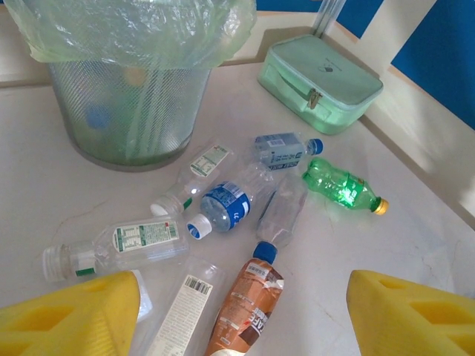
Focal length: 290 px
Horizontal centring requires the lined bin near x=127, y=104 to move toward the right.
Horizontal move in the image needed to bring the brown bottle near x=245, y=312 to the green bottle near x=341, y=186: right.
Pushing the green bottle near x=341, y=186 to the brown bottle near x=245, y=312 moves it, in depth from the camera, closer
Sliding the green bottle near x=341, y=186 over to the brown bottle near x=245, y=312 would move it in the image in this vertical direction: down.
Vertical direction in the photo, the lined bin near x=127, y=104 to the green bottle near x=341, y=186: down.
